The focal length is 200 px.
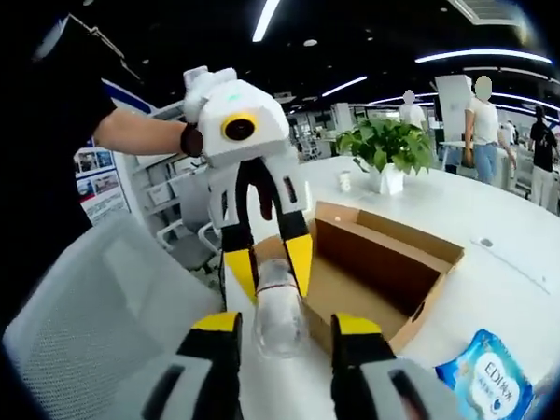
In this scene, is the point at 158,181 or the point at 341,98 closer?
the point at 158,181

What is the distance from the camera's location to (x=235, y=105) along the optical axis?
0.426 ft

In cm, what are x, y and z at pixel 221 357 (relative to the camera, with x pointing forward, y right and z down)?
(6.1, -2.4, 5.9)

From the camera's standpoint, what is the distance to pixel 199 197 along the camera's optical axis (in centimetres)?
151.2

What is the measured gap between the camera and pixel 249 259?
0.151 m

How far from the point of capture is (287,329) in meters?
0.086

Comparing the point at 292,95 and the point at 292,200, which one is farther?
the point at 292,95

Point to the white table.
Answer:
[502, 225]

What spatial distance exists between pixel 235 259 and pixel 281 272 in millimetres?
38

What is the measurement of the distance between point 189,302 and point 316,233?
301 millimetres

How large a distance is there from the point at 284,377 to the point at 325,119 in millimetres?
6449

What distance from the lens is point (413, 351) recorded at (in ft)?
0.549

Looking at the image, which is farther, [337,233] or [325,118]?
[325,118]

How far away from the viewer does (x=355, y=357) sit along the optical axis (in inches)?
2.40

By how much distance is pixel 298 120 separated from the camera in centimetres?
574.3

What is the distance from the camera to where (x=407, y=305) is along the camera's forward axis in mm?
237

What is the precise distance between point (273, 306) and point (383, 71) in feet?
18.929

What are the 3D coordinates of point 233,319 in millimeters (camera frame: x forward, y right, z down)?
(91, -25, 58)
